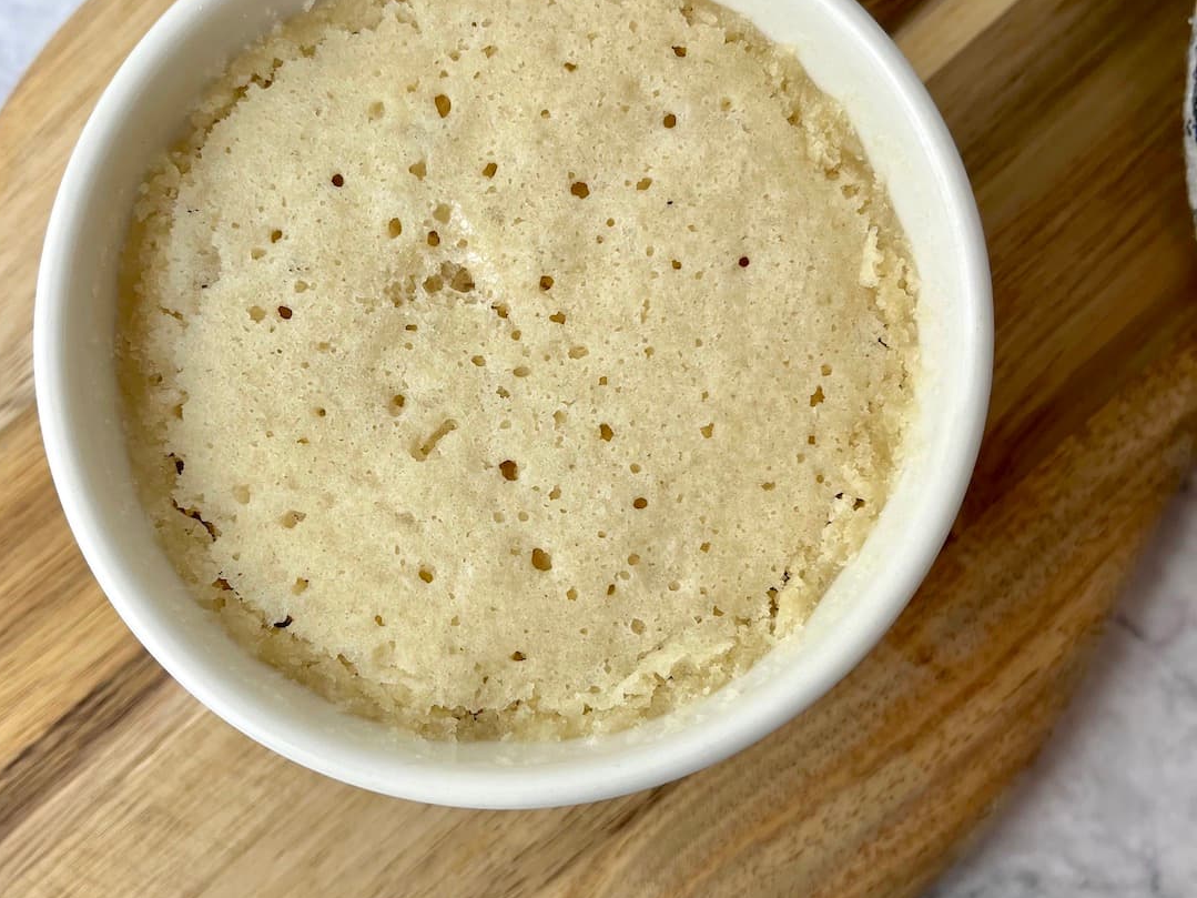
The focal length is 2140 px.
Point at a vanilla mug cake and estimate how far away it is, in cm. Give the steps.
Pixel: (518, 345)
Edges: (150, 513), (880, 183)
Apparent size = √((880 − 150)² + (513 − 183)²) = 801 px
True size ≈ 8.5 cm
Depth = focal length × true size / apparent size = 2140 × 8.5 / 801 = 22.7 cm
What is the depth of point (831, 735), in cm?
24.7
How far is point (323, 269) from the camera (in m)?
0.225
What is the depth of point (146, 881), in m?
0.247
